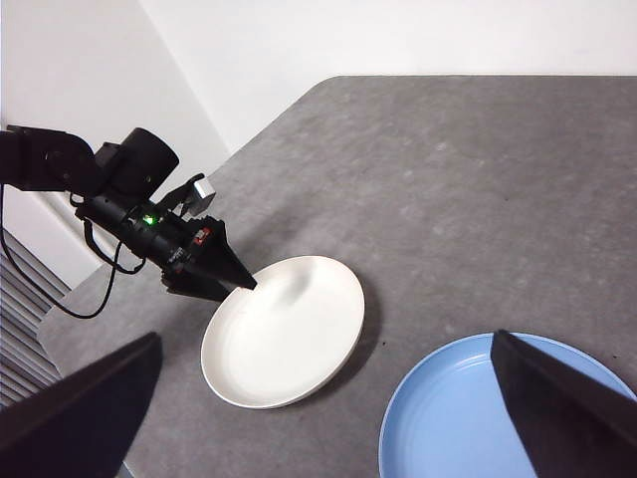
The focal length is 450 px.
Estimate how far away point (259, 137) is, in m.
0.93
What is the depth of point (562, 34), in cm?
67.0
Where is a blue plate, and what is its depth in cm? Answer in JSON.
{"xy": [448, 427], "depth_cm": 37.9}
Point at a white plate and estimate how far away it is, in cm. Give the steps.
Location: (280, 338)
Opposite edges: (212, 387), (356, 278)
Span in pixels = √((356 − 212)² + (387 − 278)²) = 181 px
Real span ≈ 19.7 cm
Distance = focal length × real span / span in pixels = 450 × 19.7 / 181 = 49.0 cm
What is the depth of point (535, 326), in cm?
42.2
